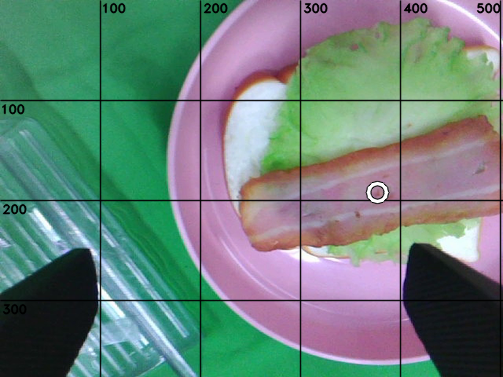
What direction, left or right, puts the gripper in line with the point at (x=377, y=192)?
Should be right.

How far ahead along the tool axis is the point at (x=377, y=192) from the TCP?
About 6.8 cm along the axis.

